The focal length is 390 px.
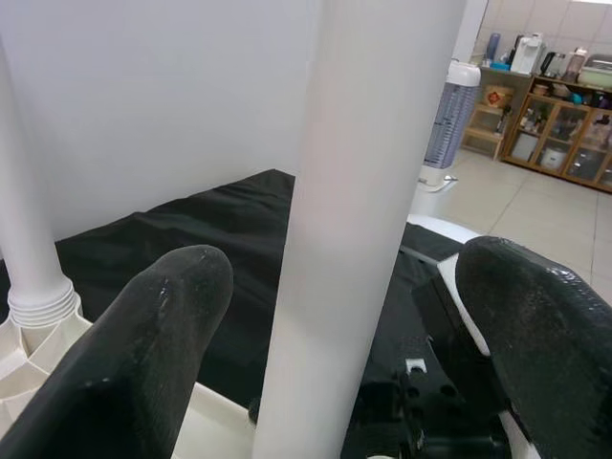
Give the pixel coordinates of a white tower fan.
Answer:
(445, 124)

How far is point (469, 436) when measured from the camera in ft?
0.481

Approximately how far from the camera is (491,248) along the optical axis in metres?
0.091

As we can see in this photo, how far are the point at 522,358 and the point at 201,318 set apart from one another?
0.217 feet

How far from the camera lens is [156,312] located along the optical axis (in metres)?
0.065

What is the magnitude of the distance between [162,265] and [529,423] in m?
0.080

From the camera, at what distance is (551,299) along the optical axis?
0.069m

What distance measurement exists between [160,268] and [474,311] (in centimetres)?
7.4

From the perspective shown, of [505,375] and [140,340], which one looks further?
[505,375]

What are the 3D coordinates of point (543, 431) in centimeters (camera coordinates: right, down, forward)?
(4.4, 3.7, 7.1)

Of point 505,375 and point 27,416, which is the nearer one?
point 27,416

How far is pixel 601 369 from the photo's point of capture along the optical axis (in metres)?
0.058

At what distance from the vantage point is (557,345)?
6.5cm

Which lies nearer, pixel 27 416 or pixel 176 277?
pixel 27 416

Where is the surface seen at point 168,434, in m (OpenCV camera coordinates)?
(-0.023, 0.035, 0.066)

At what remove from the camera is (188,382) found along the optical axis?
2.98 inches

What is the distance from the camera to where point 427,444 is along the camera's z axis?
146 mm

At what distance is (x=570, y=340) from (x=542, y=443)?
0.91 inches
